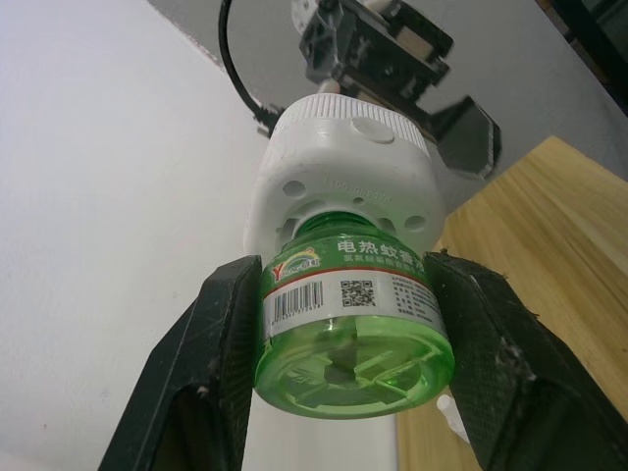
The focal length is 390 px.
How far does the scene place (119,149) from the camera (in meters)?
0.475

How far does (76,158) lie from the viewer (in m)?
0.422

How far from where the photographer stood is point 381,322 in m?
0.069

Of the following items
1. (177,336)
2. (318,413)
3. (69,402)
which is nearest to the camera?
(177,336)

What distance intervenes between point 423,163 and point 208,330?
0.074 metres

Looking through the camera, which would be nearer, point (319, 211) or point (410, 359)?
point (410, 359)

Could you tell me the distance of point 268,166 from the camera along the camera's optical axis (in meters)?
0.103

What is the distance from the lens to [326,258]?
7.7 centimetres

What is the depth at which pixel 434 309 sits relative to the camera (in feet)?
0.253

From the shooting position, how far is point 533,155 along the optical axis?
0.540 m

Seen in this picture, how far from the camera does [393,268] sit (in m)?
0.077

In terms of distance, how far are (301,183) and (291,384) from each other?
4.9cm

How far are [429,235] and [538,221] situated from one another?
1.370 ft

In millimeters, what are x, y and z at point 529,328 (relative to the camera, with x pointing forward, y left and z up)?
(65, -37, -16)

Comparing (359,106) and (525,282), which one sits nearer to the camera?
(359,106)

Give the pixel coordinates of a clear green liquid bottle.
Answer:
(351,319)

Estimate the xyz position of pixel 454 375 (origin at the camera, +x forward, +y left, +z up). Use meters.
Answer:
(0.080, -0.029, -0.029)
